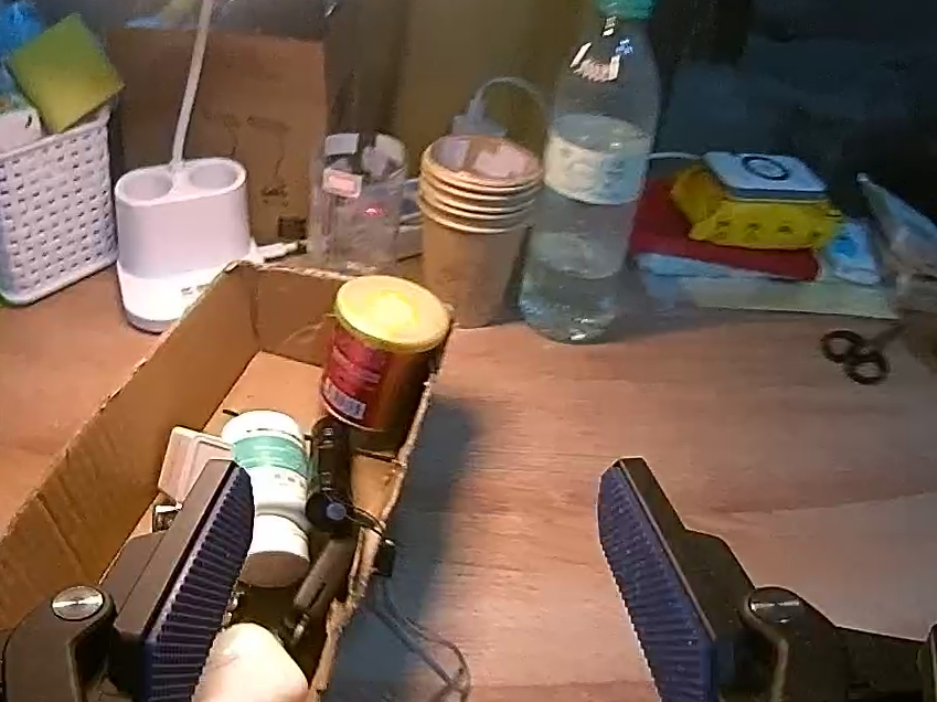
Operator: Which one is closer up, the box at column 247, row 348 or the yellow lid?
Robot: the yellow lid
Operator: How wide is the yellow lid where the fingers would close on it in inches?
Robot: roughly 2 in
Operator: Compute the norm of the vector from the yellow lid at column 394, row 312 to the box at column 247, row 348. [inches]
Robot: roughly 4 in
